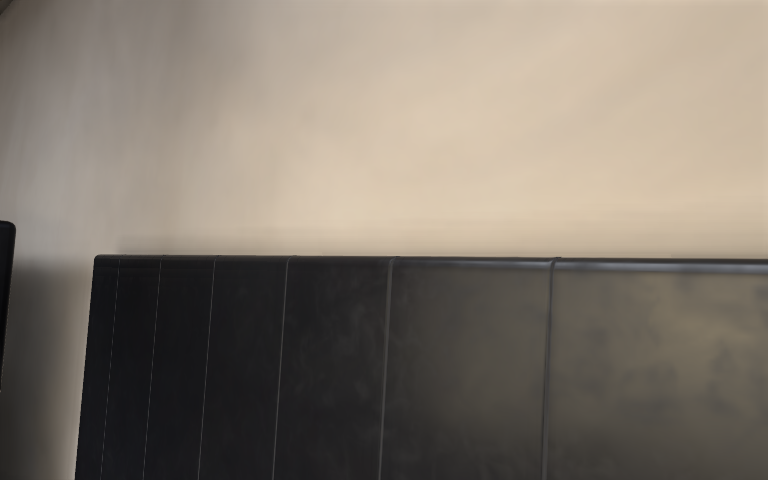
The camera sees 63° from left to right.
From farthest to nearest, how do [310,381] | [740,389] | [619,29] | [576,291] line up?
[310,381] > [619,29] > [576,291] > [740,389]

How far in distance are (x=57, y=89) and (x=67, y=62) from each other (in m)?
0.082

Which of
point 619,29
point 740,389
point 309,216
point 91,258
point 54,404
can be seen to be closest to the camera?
point 740,389

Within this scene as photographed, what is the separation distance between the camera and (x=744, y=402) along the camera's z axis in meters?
0.336

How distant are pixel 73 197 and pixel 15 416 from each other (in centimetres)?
60.1

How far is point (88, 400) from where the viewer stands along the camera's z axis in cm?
106.2

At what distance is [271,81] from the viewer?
79.7cm

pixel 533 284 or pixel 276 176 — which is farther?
pixel 276 176

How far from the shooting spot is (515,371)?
1.456 ft

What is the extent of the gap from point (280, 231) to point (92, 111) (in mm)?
785

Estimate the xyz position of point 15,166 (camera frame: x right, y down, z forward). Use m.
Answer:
(-1.039, -0.207, 1.766)

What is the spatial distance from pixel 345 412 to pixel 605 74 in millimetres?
361

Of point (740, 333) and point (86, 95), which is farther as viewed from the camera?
point (86, 95)

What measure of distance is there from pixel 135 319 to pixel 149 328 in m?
0.055

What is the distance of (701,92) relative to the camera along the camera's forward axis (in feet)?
1.332

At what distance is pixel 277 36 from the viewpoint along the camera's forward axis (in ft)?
2.613

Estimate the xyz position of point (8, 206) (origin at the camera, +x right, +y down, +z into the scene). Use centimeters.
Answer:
(-107.0, -9.5, 178.5)

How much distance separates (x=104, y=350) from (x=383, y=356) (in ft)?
2.206

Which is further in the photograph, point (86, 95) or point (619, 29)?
point (86, 95)

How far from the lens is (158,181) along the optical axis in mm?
1029

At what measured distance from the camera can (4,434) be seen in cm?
159.4

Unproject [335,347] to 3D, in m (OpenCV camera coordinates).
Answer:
(-0.046, 0.102, 0.593)

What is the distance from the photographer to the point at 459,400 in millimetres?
478
